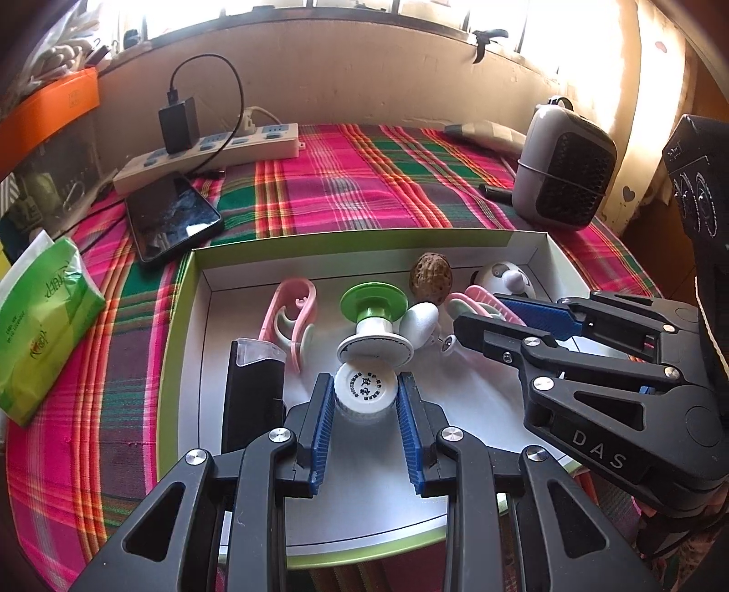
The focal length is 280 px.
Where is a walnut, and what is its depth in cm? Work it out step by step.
Location: (431, 277)
Edge pixels: (409, 273), (452, 282)
Size in the image = sqrt((452 - 409)**2 + (282 - 273)**2) = 44 px
True size ~ 2.4 cm
Distance from the camera = focal length * true size / size in the image = 280 * 2.4 / 44 = 15.3 cm
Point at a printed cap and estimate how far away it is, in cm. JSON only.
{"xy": [363, 390], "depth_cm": 11.2}
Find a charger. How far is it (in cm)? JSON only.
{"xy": [178, 126], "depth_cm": 22.3}
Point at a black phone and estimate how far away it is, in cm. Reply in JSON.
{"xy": [173, 219], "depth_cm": 18.9}
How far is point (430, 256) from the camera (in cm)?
14.8
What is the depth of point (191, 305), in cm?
12.4
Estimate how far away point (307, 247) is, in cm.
14.9
